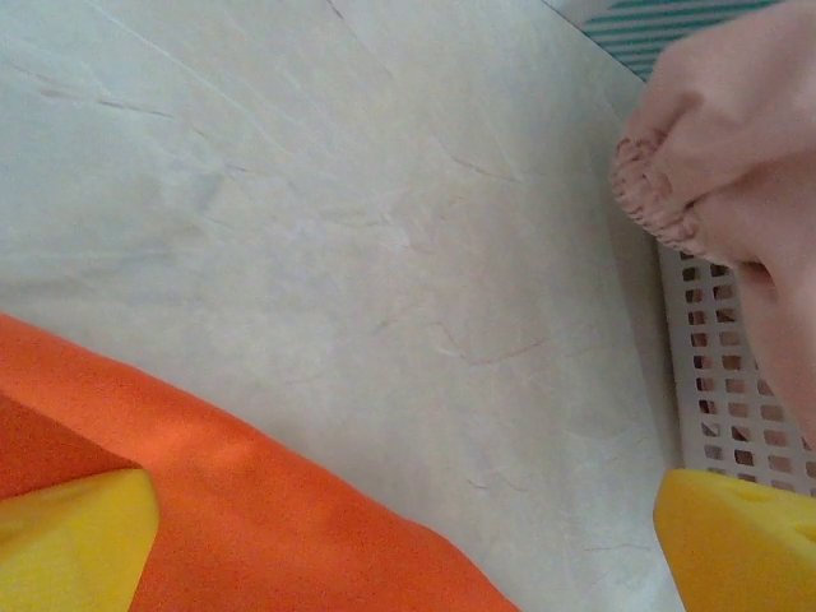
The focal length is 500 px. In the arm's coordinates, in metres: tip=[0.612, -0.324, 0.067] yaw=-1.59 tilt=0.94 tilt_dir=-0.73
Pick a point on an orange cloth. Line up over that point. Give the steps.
Orange cloth: pixel (262, 532)
Where the gripper would land: (316, 480)
Offset right in the picture ≈ -0.013 m
Offset up in the picture ≈ -0.010 m
Picture right, in the arm's axes = (cos(yaw), sin(yaw)) = (cos(-1.59), sin(-1.59)) = (-0.019, -1.000)
Picture up, in the arm's axes = (-sin(yaw), cos(yaw)) = (1.000, -0.019)
Move = offset right · picture right + offset up · picture up = -0.013 · (-0.019, -1.000) + (-0.010) · (1.000, -0.019) = (-0.010, 0.013) m
Target = tip + move = (0.612, -0.324) + (-0.010, 0.013) = (0.602, -0.311) m
Length of the move = √((-0.010)² + 0.013²) = 0.016 m
Lined up before the move (within 0.02 m)? 0.016 < 0.02, so yes
